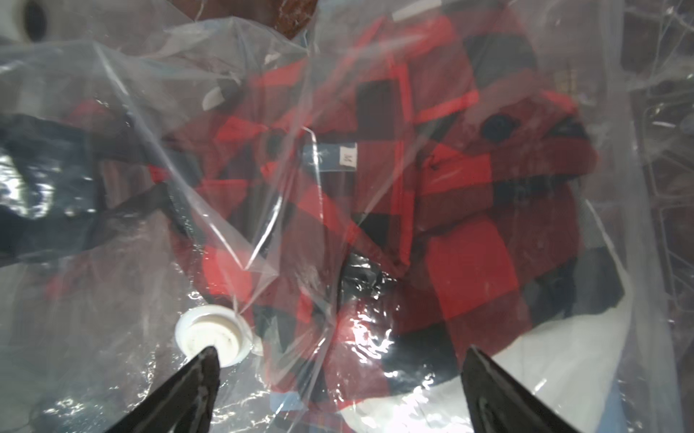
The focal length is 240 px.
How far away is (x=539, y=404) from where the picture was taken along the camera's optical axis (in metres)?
0.065

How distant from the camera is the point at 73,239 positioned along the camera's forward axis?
0.436 feet

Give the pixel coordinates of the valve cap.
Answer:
(210,334)

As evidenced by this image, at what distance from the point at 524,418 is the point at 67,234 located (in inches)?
8.29

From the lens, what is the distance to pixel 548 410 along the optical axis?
2.50 inches

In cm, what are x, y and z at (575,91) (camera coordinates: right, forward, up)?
(18.5, 19.1, 9.3)

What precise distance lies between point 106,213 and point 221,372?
0.194 metres

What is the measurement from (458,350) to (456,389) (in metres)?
0.028

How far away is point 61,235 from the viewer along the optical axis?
0.130 metres

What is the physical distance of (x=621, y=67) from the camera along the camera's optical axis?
7.20 inches

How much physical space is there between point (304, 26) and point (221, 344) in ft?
1.060

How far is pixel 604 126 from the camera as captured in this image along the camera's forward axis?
18.4cm

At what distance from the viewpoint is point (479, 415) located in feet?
0.273

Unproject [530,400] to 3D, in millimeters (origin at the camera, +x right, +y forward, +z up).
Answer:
(52, 66, -47)

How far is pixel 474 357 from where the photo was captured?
0.086 meters
